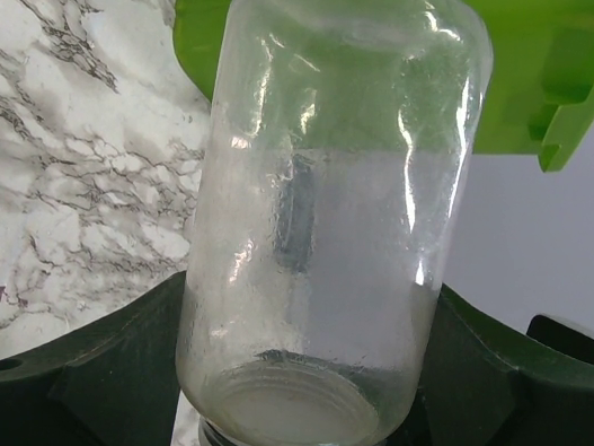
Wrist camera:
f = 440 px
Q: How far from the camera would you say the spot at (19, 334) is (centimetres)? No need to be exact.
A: I'd estimate 27 centimetres.
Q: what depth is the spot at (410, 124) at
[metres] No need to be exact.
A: The spot at (410, 124) sits about 0.10 metres away.
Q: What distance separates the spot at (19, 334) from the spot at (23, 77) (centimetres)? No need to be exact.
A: 15 centimetres or so.
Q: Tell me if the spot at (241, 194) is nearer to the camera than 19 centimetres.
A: yes
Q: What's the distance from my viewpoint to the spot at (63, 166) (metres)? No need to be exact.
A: About 0.30 metres.
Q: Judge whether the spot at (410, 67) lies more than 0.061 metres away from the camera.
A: yes
